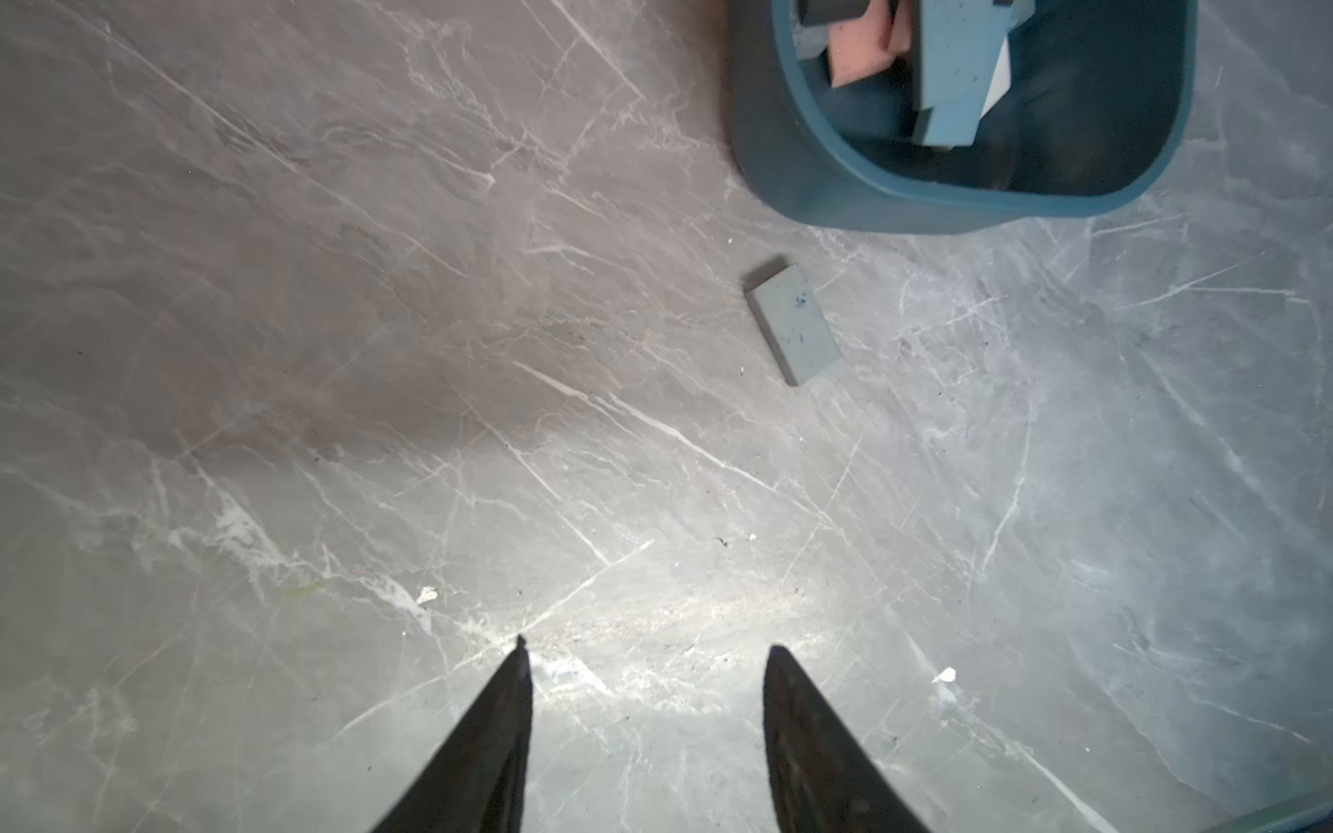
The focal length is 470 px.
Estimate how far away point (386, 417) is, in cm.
17.6
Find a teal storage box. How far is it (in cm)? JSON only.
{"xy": [1076, 143], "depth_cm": 19.5}
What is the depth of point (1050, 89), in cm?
20.5
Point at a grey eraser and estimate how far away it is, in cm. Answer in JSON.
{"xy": [784, 305], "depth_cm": 19.7}
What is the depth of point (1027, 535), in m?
0.241
